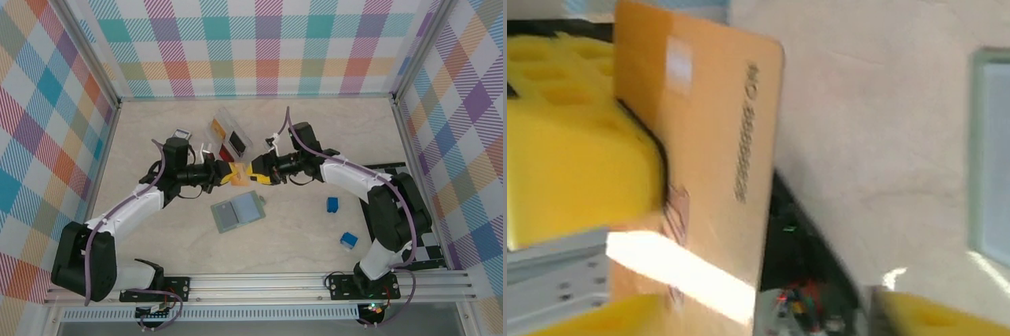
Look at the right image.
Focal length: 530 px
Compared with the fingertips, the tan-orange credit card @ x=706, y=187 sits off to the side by 12 millimeters left.
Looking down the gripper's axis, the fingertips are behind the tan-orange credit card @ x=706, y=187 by 19 millimeters.
